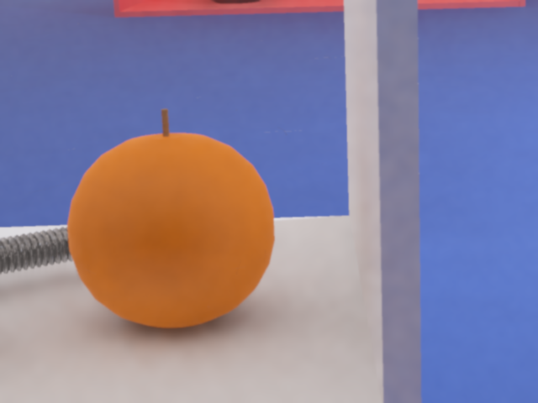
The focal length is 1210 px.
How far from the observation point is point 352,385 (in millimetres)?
403

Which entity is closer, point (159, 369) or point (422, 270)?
point (159, 369)

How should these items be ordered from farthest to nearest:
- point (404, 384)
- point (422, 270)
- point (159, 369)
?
point (422, 270) → point (159, 369) → point (404, 384)

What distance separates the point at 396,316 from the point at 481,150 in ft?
1.430

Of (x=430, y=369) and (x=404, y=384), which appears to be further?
(x=430, y=369)

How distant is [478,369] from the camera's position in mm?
441

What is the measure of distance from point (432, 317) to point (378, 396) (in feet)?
0.354

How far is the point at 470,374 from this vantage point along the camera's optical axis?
0.438 m

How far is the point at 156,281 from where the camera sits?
1.405 ft

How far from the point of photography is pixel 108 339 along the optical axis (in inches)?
17.84

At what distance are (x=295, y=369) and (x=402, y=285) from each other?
0.216 feet

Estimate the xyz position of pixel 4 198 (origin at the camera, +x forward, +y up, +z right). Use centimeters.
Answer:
(71.9, 0.2, -15.7)

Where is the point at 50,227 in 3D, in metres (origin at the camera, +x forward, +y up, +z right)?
(0.607, -0.013, -0.109)

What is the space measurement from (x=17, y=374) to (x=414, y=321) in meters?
0.144

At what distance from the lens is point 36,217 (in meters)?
0.675

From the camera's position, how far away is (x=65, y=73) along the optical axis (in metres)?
1.204

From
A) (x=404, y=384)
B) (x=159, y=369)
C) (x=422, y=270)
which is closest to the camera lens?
(x=404, y=384)

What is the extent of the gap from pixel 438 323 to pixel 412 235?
0.431 ft

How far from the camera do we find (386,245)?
0.367 metres

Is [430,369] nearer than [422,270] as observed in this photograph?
Yes

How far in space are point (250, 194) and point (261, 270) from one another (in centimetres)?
3.0

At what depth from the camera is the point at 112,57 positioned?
130.4 cm

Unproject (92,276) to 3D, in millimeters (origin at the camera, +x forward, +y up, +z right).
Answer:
(441, -27, -64)
